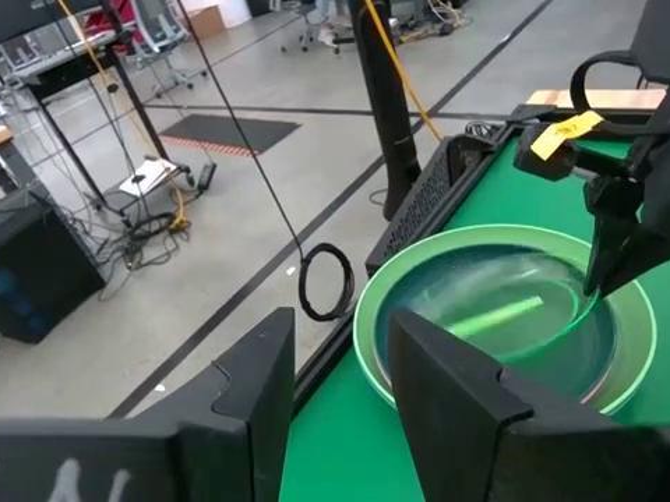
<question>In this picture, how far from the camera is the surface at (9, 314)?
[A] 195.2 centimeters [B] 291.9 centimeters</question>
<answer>A</answer>
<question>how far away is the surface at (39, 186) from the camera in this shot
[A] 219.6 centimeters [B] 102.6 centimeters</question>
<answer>A</answer>
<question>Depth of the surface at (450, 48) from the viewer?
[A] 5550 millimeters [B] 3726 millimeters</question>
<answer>B</answer>
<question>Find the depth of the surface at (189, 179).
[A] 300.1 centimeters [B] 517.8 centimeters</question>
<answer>A</answer>
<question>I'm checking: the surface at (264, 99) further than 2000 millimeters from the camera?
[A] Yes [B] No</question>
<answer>A</answer>
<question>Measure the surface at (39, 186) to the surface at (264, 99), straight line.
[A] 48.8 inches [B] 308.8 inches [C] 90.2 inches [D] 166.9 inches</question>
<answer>C</answer>
